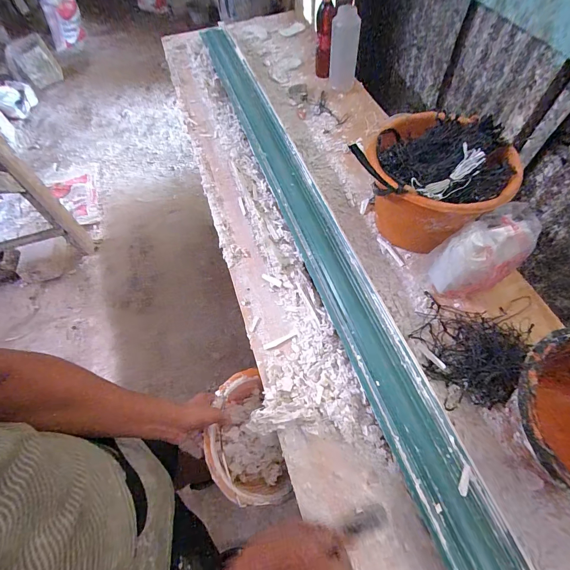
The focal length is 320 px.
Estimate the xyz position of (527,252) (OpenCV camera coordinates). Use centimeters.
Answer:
(40.8, -5.4, 53.4)

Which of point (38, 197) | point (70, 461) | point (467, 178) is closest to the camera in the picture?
point (70, 461)

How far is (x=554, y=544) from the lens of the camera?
0.482m

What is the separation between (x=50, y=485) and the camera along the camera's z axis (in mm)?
282

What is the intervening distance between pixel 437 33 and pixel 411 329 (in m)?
1.409

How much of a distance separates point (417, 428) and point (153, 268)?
1632 millimetres

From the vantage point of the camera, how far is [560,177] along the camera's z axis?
998 mm

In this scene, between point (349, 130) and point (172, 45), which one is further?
point (172, 45)

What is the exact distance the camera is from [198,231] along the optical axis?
72.85 inches

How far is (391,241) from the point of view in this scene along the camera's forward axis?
2.548ft

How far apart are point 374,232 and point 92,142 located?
97.20 inches

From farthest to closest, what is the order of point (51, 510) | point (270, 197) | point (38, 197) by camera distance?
point (38, 197) → point (270, 197) → point (51, 510)

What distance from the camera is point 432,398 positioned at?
0.545 meters

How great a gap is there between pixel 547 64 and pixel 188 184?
5.813 ft

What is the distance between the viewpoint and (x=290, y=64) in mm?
1177

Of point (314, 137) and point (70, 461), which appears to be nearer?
point (70, 461)

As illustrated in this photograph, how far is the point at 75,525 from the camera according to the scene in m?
0.290

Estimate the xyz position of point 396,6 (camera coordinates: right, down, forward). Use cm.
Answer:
(53.3, -132.7, 151.2)

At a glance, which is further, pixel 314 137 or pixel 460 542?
pixel 314 137

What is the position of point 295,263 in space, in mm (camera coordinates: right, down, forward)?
(23, -49, 713)

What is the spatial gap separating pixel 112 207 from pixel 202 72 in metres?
1.125

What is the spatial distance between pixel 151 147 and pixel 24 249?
1.116 m

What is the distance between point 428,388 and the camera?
554 millimetres
